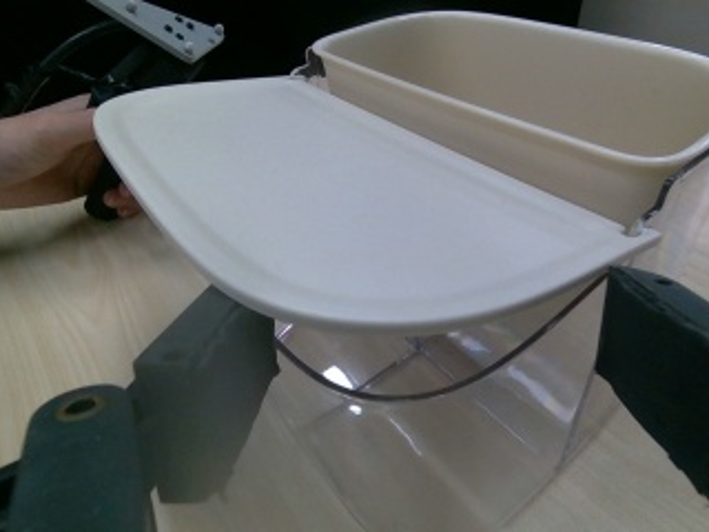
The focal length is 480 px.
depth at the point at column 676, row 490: 0.177 m
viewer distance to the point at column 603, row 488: 0.182 m
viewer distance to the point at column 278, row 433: 0.226 m
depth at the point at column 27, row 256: 0.374 m
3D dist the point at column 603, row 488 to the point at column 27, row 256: 0.400 m
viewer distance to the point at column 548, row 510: 0.180 m
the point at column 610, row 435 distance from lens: 0.197 m
